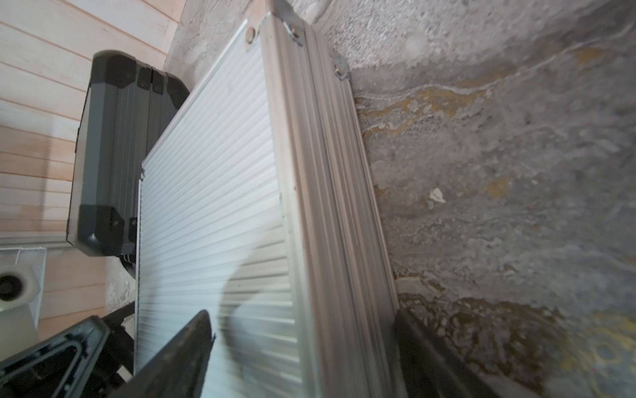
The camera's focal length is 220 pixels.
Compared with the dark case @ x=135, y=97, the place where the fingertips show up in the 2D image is lower.
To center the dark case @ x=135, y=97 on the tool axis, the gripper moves 19.7 cm left and 6.9 cm up.
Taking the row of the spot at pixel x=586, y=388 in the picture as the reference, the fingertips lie above it.
